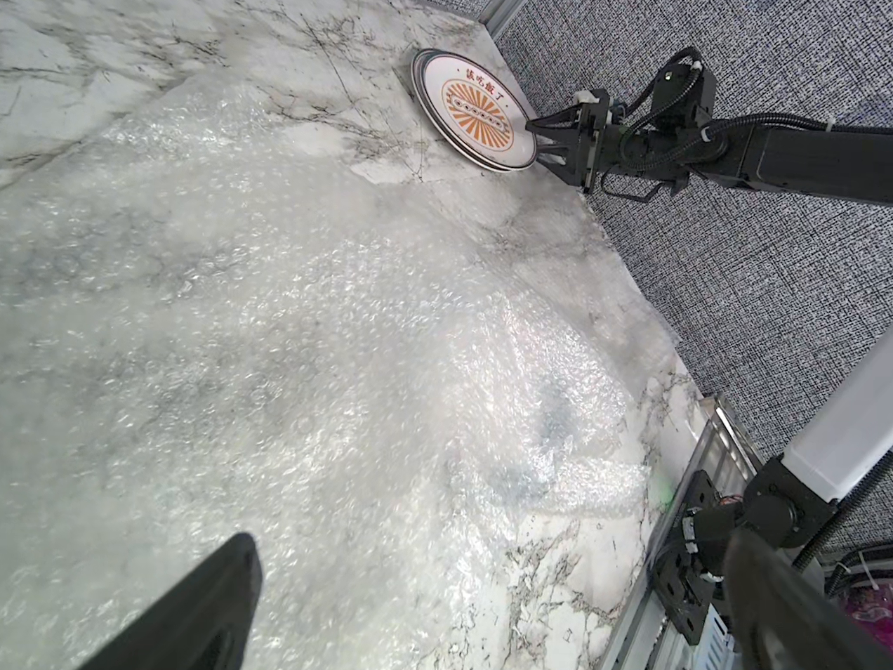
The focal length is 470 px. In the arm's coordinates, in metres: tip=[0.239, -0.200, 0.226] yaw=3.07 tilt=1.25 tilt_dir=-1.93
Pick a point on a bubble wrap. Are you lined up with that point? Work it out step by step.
Bubble wrap: pixel (171, 348)
Where the gripper would land if lowered vertically: (189, 632)
Error right in the image ≈ -0.054 m
Error up in the image ≈ 0.124 m
Image right, in the arm's axes = (cos(yaw), sin(yaw)) = (cos(3.07), sin(3.07)) = (-0.997, 0.072)
Image up, in the arm's axes = (-sin(yaw), cos(yaw)) = (-0.072, -0.997)
Move = error right · image right + error up · image up = -0.054 · (-0.997, 0.072) + 0.124 · (-0.072, -0.997) = (0.045, -0.128) m
New position = tip + move = (0.239, -0.200) + (0.045, -0.128) = (0.284, -0.328) m
Length of the move = √(0.045² + (-0.128)²) = 0.136 m
Lined up (within 0.02 m)? 0.136 ≥ 0.02, so no
